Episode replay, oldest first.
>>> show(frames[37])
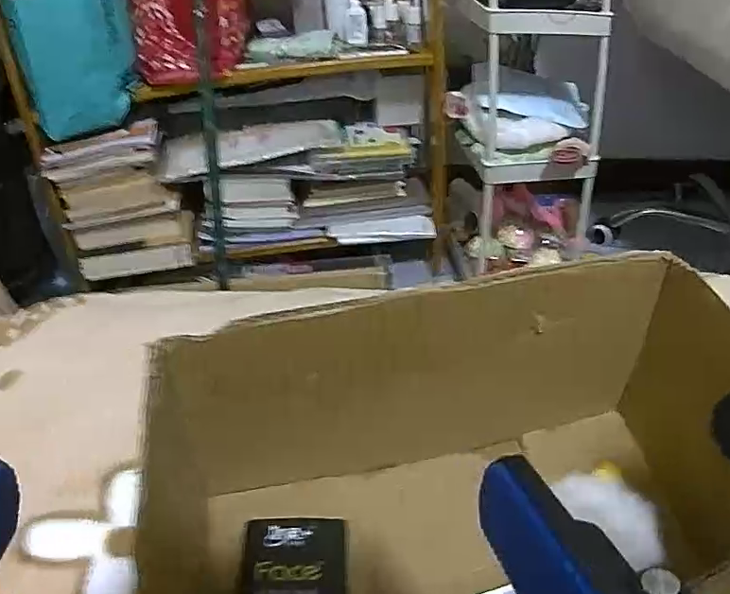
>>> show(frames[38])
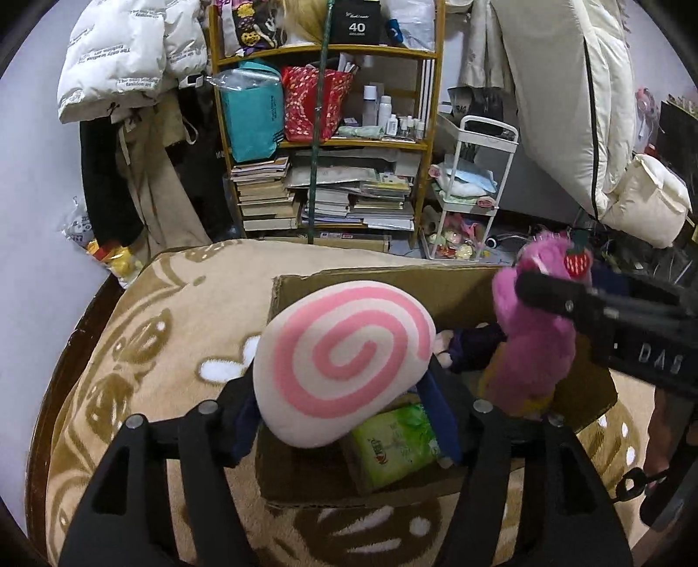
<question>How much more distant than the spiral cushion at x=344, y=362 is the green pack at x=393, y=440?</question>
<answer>6.9 cm</answer>
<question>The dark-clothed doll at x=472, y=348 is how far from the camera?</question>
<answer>17.0 cm</answer>
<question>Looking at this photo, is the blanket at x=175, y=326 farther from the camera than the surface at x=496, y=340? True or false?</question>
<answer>True</answer>
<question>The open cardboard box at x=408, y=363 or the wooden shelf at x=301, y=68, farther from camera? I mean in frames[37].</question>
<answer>The wooden shelf</answer>
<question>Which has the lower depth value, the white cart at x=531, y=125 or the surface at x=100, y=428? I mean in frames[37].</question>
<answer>The surface at x=100, y=428</answer>
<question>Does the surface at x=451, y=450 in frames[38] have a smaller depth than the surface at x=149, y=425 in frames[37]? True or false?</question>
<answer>True</answer>
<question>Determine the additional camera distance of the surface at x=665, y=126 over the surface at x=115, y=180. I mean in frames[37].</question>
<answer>43.2 cm</answer>
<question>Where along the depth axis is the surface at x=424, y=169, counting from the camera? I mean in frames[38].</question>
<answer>83.9 cm</answer>
